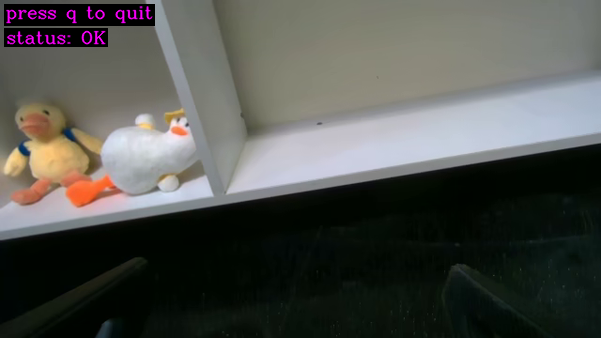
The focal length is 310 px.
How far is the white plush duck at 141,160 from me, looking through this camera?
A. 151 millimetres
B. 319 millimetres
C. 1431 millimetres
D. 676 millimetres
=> B
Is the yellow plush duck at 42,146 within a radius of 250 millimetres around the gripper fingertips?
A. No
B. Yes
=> A
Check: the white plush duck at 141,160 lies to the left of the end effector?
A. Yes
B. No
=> A
